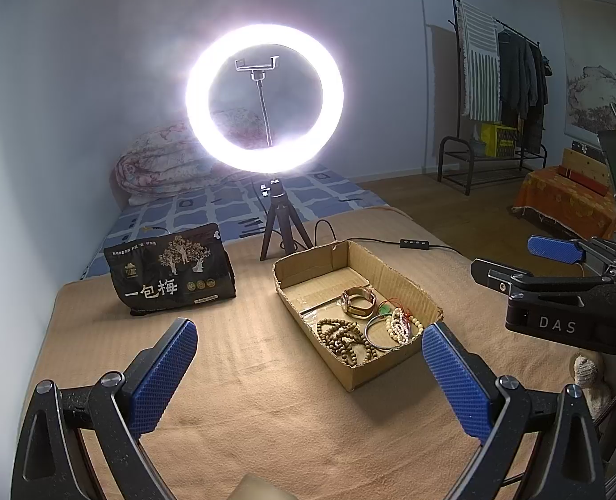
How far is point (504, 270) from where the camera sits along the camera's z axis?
0.470ft

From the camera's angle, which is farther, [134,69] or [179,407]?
[134,69]

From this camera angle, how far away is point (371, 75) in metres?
1.616

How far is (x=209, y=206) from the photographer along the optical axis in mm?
949

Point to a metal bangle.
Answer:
(380, 331)

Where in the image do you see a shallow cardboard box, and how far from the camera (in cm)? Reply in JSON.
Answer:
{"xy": [397, 278], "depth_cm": 43.5}

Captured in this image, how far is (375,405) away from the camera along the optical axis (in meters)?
0.302

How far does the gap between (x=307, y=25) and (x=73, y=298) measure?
1830 millimetres

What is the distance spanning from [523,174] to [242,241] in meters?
2.940

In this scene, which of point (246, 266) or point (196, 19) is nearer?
point (246, 266)

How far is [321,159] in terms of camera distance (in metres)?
1.824

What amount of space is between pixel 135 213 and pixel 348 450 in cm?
113.6

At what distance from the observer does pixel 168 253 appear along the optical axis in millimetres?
443

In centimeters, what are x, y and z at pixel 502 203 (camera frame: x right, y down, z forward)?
(138.1, -32.2, 158.0)

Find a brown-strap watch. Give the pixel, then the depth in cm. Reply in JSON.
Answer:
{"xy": [358, 303], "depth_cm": 46.3}

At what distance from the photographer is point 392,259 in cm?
57.1

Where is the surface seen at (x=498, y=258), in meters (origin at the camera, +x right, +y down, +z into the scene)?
(0.901, 0.047, 1.075)

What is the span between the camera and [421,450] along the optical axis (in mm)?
237

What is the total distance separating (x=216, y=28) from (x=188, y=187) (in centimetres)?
96.7

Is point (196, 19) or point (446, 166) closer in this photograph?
point (196, 19)
